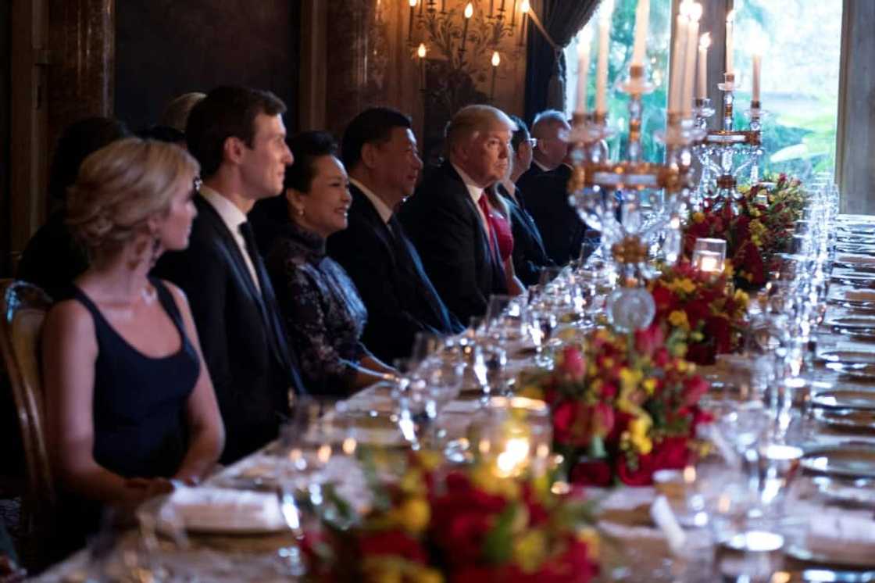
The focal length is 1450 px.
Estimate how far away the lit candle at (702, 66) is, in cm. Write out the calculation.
Endpoints: (705, 32), (700, 100)
Actual size: about 28.7 cm
Size in the image = sqrt((705 - 700)^2 + (100 - 32)^2) = 68 px
Depth = focal length * actual size / size in the image = 1450 * 28.7 / 68 = 612.0 cm
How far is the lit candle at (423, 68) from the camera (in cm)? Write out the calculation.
Endpoints: (421, 42), (421, 91)
Actual size: about 39.1 cm
Size in the image = 91 - 42 = 49 px
Depth = focal length * actual size / size in the image = 1450 * 39.1 / 49 = 1157.0 cm
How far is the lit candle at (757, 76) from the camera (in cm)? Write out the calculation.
Endpoints: (757, 50), (756, 102)
Actual size: about 25.0 cm
Size in the image = sqrt((757 - 756)^2 + (102 - 50)^2) = 52 px
Depth = focal length * actual size / size in the image = 1450 * 25.0 / 52 = 697.1 cm
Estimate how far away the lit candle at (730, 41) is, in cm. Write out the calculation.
Endpoints: (730, 9), (729, 74)
Actual size: about 32.9 cm
Size in the image = sqrt((730 - 729)^2 + (74 - 9)^2) = 65 px
Depth = focal length * actual size / size in the image = 1450 * 32.9 / 65 = 733.9 cm
